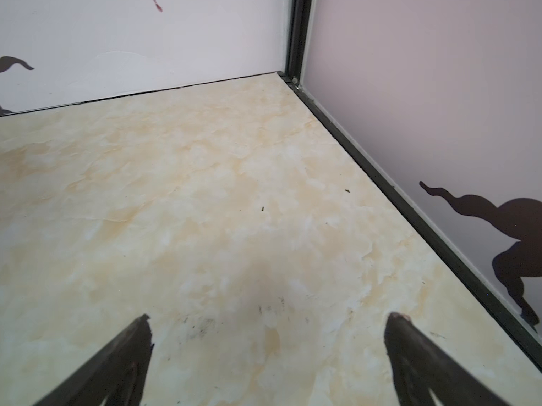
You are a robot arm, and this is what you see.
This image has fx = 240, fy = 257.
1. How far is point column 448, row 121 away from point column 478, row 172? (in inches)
roughly 2.6 in
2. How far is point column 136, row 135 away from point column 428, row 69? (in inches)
roughly 16.4 in
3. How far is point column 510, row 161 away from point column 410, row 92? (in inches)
roughly 5.4 in
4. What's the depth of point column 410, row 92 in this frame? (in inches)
roughly 12.7 in
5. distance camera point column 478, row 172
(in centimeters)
roughly 27.8 cm
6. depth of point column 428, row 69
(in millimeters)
roughly 296 mm
